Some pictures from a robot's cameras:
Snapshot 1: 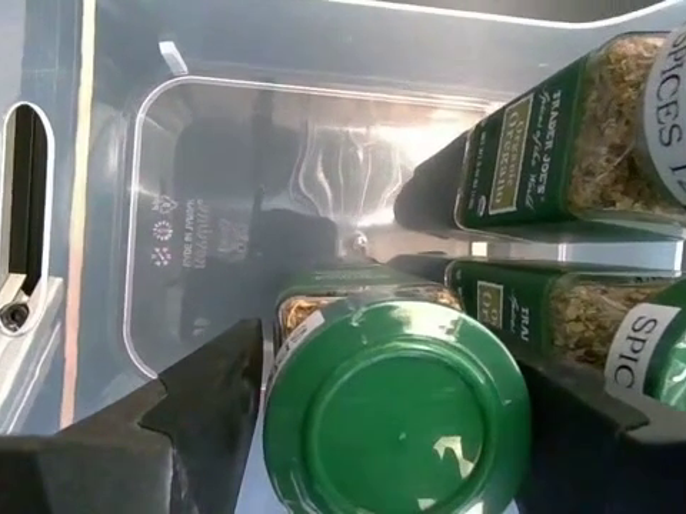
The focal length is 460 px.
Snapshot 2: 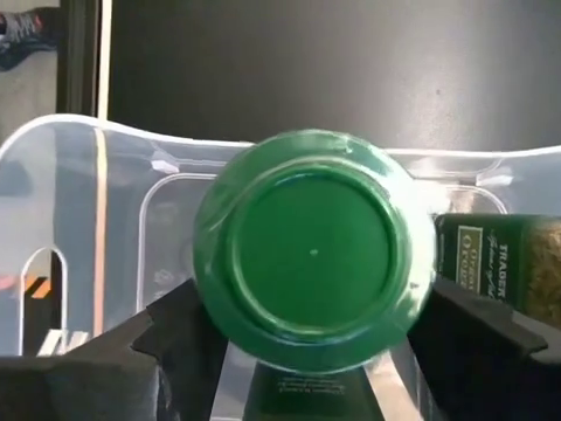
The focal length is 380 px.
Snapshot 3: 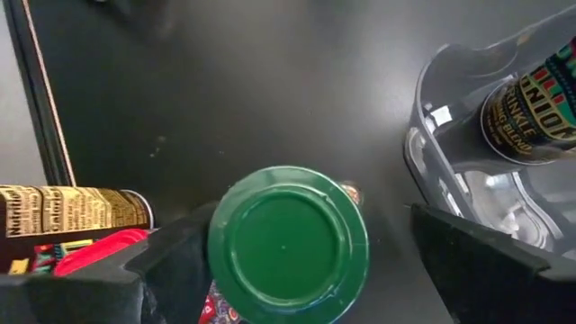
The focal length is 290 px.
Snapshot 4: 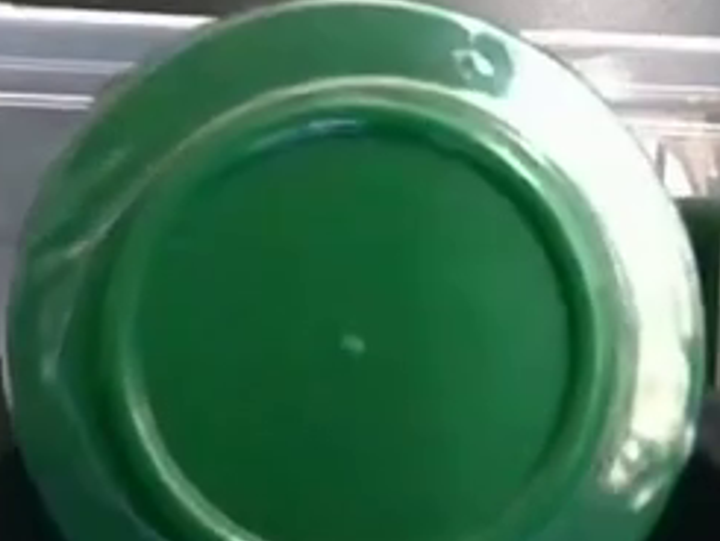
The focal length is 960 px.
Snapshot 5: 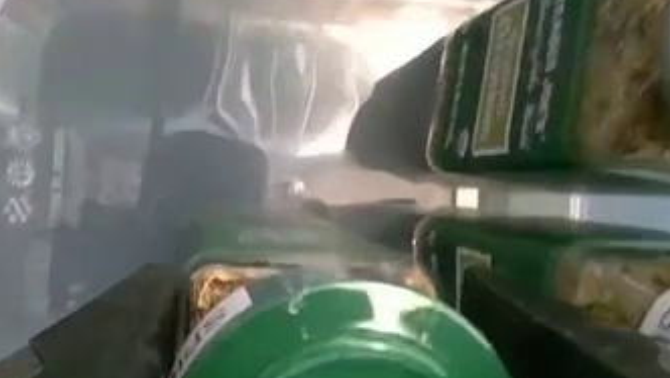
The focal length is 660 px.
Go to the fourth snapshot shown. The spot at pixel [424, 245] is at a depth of 6.5 centimeters.
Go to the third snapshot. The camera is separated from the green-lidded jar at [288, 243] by 7.7 centimeters.
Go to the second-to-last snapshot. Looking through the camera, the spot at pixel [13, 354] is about 6.5 centimeters away.
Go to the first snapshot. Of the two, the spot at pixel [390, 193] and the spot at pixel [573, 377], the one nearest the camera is the spot at pixel [573, 377].
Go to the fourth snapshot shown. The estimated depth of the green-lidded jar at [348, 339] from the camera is 6.5 centimeters.
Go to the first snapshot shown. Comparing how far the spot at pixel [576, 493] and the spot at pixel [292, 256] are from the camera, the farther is the spot at pixel [292, 256].
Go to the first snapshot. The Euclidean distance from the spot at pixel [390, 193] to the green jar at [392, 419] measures 12.8 centimeters.
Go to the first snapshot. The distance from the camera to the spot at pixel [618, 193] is 10.8 centimeters.
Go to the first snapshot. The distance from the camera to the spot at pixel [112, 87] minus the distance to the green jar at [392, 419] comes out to 10.1 centimeters.
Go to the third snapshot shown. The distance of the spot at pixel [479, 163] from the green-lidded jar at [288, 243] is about 14.1 centimeters.
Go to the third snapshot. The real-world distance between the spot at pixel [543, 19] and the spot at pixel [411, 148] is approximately 10.7 centimeters.
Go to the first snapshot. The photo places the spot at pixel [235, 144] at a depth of 18.1 centimeters.
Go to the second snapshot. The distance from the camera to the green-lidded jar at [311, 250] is 6.7 centimeters.
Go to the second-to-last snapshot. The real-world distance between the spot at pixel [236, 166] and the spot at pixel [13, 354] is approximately 2.1 centimeters.
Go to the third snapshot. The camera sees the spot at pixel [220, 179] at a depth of 19.8 centimeters.
